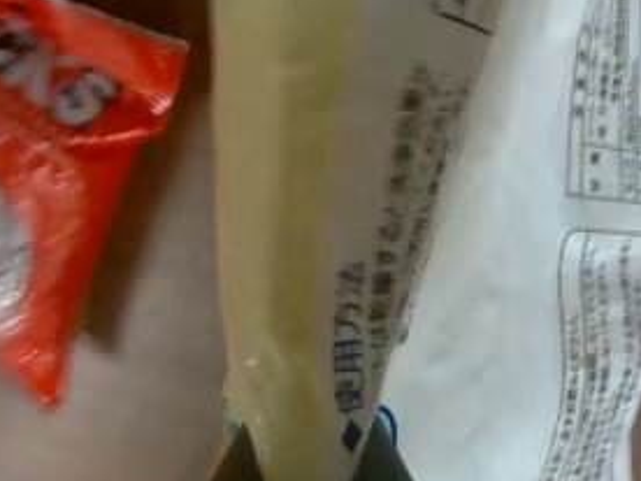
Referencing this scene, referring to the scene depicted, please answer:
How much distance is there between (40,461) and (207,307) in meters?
0.140

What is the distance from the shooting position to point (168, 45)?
0.734ft

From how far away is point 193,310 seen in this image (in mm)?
280

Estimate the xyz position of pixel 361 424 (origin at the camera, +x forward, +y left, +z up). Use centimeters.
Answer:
(8.3, -0.4, -1.9)

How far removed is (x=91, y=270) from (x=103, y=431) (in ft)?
0.302

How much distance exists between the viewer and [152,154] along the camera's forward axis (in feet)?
0.861

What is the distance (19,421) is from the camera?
34.9 centimetres

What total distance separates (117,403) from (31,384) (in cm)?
3.6

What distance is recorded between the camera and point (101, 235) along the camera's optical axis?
0.265 m

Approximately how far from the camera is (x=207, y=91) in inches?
9.56

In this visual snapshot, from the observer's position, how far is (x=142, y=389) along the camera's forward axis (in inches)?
12.10

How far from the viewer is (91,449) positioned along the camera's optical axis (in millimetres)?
334

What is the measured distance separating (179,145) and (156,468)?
0.471ft

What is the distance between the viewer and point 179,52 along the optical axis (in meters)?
0.225

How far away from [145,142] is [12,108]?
45mm

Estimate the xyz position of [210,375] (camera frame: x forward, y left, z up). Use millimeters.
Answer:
(289, 42, -50)

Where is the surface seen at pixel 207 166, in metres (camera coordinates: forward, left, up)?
(0.254, 0.038, 0.026)
